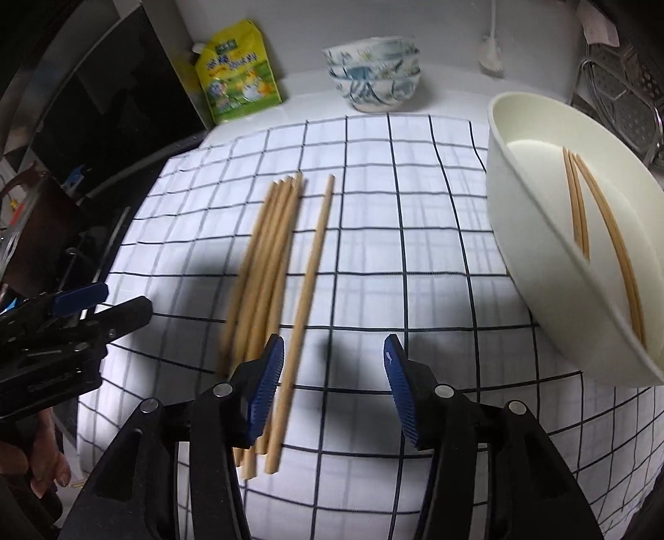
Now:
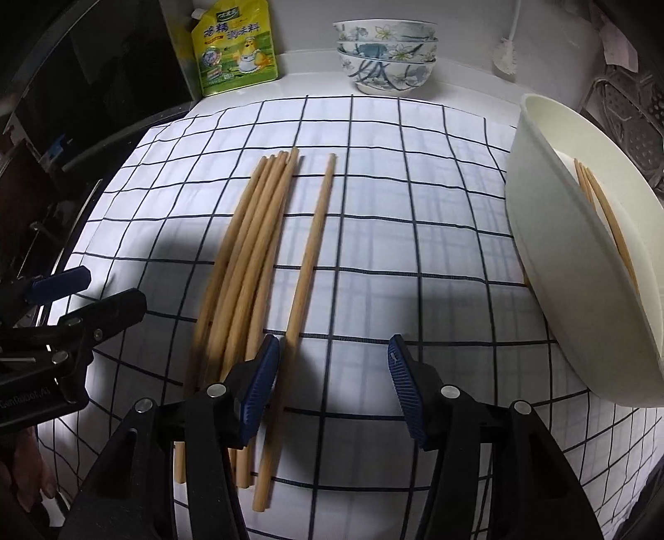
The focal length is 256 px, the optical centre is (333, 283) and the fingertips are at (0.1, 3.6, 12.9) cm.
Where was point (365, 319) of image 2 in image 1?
[360, 312]
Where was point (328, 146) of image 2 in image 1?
[327, 168]
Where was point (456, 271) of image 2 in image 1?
[439, 267]
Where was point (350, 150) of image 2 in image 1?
[347, 170]
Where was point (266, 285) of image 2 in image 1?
[279, 290]
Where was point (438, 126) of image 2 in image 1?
[426, 135]
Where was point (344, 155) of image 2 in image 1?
[341, 175]
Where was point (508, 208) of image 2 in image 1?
[488, 206]
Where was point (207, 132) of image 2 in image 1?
[222, 161]
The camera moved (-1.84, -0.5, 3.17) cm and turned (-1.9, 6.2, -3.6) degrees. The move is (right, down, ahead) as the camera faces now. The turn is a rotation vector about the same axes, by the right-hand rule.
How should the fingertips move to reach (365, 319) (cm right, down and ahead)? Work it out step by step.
Match in image 1: (360, 312)
Lens distortion: small
Without the rotation = (360, 312) rotated by (1.9, -6.2, 3.6) degrees = (331, 304)
Parallax in x = 331 - 365 = -34 px
Pixels from centre = 331 - 333 = -2 px
Depth = (focal length · move right - pixels from centre · move ahead) / parallax = (256 · (-1.84) - (-2) · 3.17) / (-34) = (-471.04 - (-6.34)) / (-34) = -464.7 / (-34) = 13.7 cm
Right of the camera = (x - centre x) · depth / focal length = (365 - 333) · 13.7 / 256 = 1.7 cm
Down from the camera = (y - centre y) · depth / focal length = (319 - 283) · 13.7 / 256 = 1.9 cm
From the fingertips = (right, down, depth) - fingertips = (1.7, 1.9, 13.7) - (0.1, 3.6, 12.9) = (1.6, -1.7, 0.8) cm
Between the fingers? maybe
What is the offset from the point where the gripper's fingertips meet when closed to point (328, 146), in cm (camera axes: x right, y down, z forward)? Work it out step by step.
Match in image 1: (327, 168)
Lens distortion: noticeable, but triangulation still works here
Without the rotation = (327, 168) rotated by (1.9, -6.2, 3.6) degrees = (307, 156)
Parallax in x = 307 - 328 = -21 px
Pixels from centre = 307 - 333 = -26 px
Depth = (focal length · move right - pixels from centre · move ahead) / parallax = (256 · (-1.84) - (-26) · 3.17) / (-21) = (-471.04 - (-82.42)) / (-21) = -388.62 / (-21) = 18.5 cm
Right of the camera ≈ -0.4 cm
Down from the camera ≈ -11.0 cm
From the fingertips = (right, down, depth) - fingertips = (-0.4, -11.0, 18.5) - (0.1, 3.6, 12.9) = (-0.5, -14.6, 5.6) cm
Between the fingers? no
